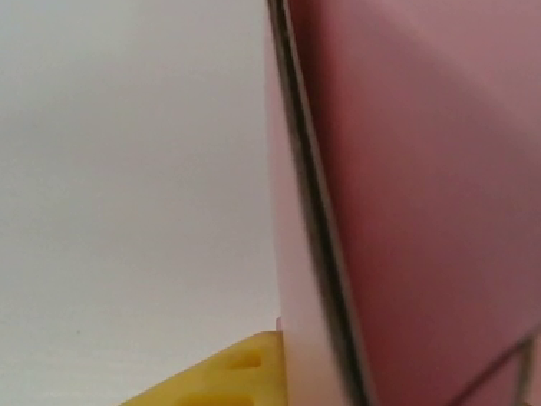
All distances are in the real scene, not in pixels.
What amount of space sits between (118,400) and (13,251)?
76 mm

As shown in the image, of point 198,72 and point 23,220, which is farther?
point 198,72

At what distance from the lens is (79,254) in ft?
0.84

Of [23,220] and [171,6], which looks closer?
[23,220]

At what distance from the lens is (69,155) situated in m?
0.27

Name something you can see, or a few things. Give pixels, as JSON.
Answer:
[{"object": "paper box", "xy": [537, 170]}]

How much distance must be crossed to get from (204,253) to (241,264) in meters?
0.02

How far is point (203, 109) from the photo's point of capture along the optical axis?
0.964 ft

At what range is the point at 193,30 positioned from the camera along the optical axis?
0.30m

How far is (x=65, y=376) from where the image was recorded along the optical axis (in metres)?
0.24

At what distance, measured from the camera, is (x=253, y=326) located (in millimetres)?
275

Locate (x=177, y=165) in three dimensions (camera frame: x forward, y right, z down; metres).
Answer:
(0.282, -0.046, -0.019)

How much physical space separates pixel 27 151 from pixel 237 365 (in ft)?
0.69

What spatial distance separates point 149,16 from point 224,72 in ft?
0.16

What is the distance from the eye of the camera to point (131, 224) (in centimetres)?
26.7

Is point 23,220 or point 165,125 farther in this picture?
point 165,125

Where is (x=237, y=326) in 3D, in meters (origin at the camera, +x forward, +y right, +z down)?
(0.273, -0.015, 0.057)

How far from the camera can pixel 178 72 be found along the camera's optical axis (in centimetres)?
29.4
